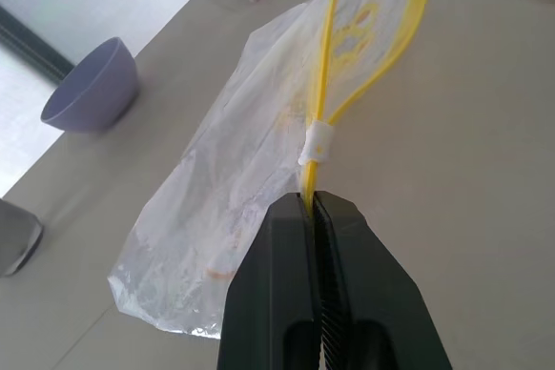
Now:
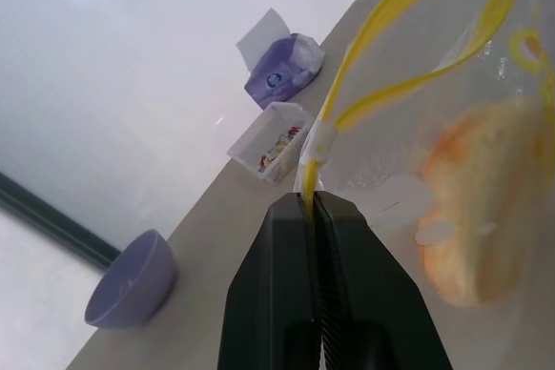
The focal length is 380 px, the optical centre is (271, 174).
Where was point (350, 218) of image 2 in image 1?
on the gripper
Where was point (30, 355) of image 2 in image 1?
out of view
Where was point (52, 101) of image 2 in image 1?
out of view
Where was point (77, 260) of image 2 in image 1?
[36, 73]
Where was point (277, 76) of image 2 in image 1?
out of view
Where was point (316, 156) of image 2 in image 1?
moved
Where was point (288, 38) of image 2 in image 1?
out of view
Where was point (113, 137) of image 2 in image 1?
out of view
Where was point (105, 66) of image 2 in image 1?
out of view
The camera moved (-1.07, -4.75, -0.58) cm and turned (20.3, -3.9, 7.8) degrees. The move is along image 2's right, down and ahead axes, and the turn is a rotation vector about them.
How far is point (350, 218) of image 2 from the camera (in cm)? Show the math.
Match in image 1: it moves with the camera, so can't triangulate
Depth by eye ≈ 7.8 cm
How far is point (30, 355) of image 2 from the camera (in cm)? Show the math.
Match in image 1: out of view, so can't triangulate
Depth by eye ≈ 75.6 cm
